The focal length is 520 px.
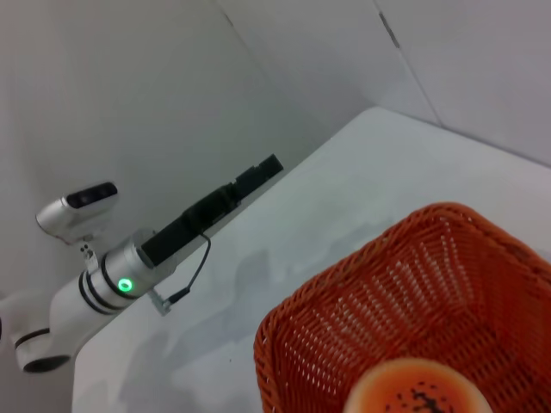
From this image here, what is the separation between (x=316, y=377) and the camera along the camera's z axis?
1.563 ft

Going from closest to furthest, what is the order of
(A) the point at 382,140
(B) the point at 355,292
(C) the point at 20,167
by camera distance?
(B) the point at 355,292, (A) the point at 382,140, (C) the point at 20,167

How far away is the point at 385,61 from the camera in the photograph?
27.06 inches

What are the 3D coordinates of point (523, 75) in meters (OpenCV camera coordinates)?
(0.223, -0.122, 0.486)

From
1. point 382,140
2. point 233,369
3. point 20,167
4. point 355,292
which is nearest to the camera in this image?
point 355,292

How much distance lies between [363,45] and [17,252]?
758mm

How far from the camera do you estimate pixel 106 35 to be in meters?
0.976

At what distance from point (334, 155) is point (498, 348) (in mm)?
467

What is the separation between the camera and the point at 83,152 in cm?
103.1

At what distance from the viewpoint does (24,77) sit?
0.930m

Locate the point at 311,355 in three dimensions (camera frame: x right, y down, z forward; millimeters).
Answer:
(27, 135, 475)

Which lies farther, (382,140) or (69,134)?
(69,134)

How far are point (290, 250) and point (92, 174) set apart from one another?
526mm

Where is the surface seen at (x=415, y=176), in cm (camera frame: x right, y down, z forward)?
(17.5, -4.0, 68.2)

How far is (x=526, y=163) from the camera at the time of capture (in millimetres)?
578

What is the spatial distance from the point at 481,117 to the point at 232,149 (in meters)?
0.696

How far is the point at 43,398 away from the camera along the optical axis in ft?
3.736

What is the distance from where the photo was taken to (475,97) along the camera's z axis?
58.0 centimetres

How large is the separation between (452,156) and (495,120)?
0.303 ft

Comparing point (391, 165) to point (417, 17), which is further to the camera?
point (391, 165)

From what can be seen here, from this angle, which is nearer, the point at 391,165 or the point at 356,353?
the point at 356,353

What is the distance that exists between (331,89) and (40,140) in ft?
1.799

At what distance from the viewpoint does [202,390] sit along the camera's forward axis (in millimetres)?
632
